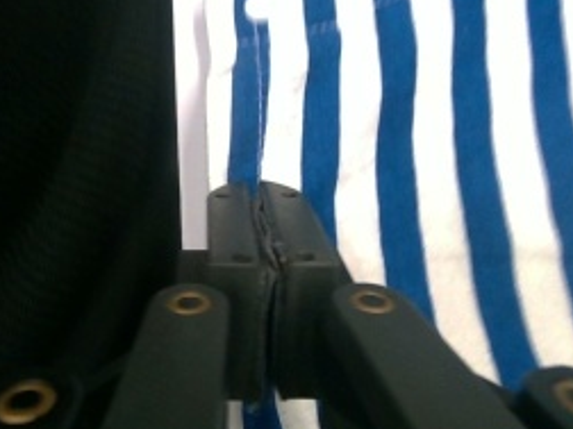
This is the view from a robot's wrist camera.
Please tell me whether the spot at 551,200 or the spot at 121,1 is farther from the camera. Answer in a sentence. The spot at 121,1 sits farther back.
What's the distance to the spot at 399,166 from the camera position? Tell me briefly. About 14.4 centimetres from the camera.
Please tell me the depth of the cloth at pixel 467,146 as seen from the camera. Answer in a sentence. It's roughly 14.1 centimetres from the lens.
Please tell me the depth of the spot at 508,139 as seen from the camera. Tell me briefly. Roughly 13.8 centimetres from the viewpoint.
